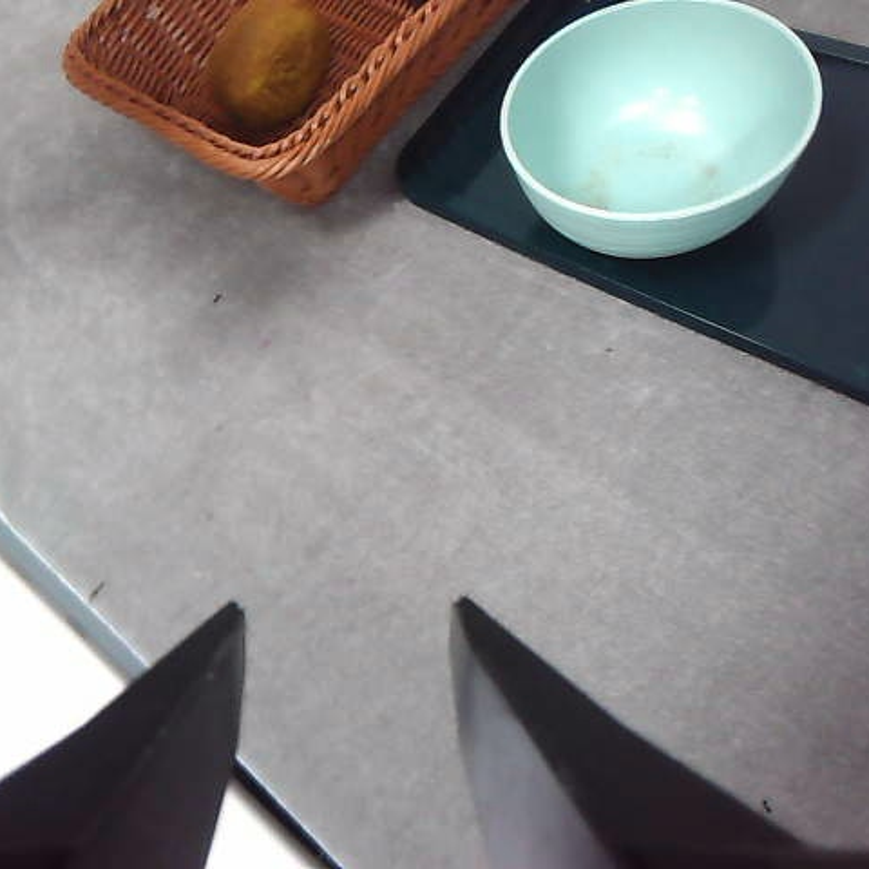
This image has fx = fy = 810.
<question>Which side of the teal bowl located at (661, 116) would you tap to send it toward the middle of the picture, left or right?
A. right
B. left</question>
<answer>A</answer>
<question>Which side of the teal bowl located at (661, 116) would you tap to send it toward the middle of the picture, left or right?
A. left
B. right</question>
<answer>B</answer>
